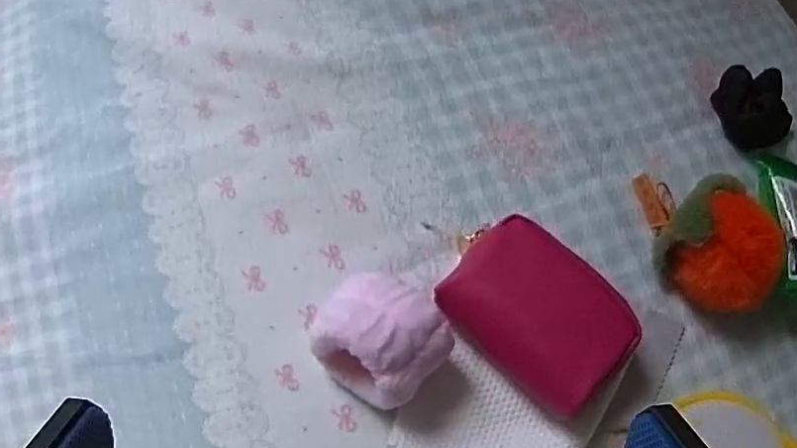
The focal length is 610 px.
**Question:** To get the orange tag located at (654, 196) over to the pink plush toy, would it have to go right or left in the image?
**Answer:** Left.

**Question:** When the pink plush toy is moved to the orange tag, is the motion up or down in the image?
**Answer:** Up.

**Question:** Is the pink plush toy over 9 cm across? Return a boolean.
**Answer:** False

